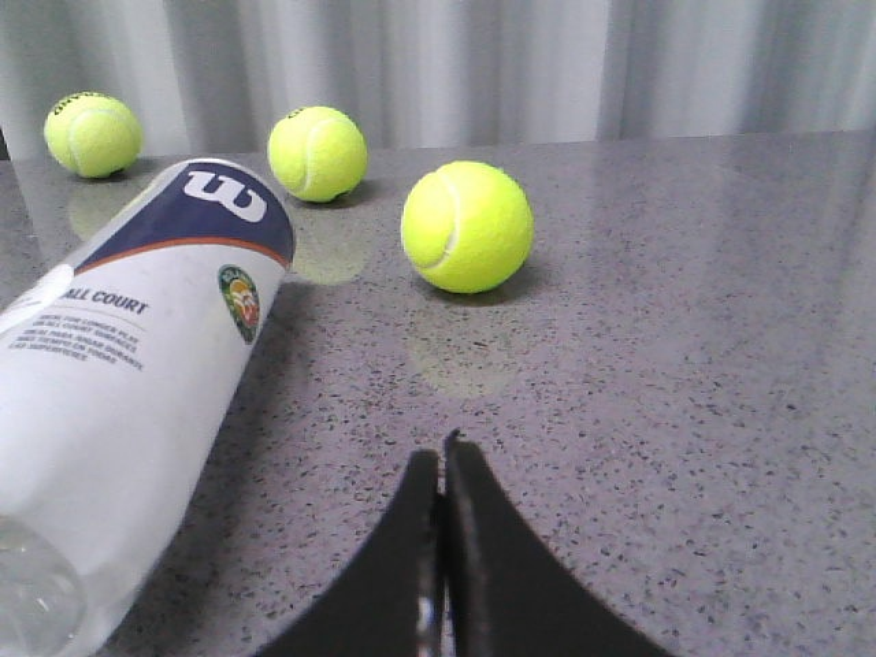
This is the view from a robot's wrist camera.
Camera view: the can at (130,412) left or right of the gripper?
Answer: left
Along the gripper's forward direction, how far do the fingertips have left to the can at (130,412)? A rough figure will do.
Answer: 0.05 m
